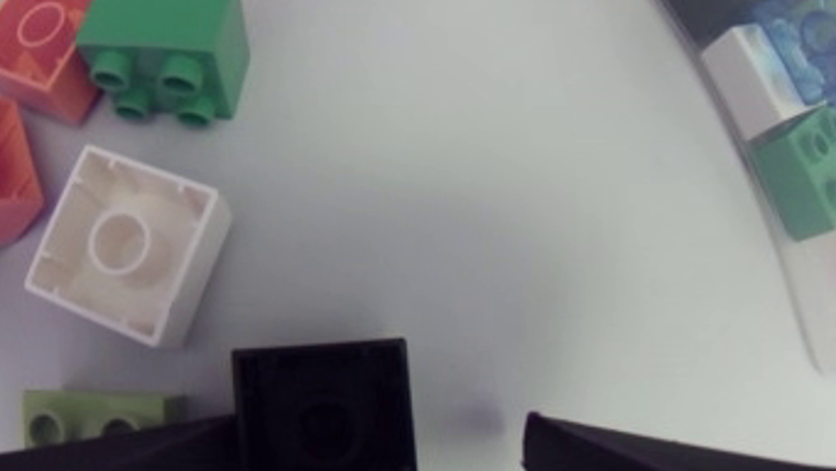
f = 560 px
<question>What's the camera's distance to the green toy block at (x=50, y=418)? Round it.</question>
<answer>9 centimetres.</answer>
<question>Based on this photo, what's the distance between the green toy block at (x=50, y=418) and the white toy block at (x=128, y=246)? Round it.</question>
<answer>4 centimetres.</answer>
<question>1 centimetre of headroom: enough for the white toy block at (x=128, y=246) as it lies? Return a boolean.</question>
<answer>False</answer>
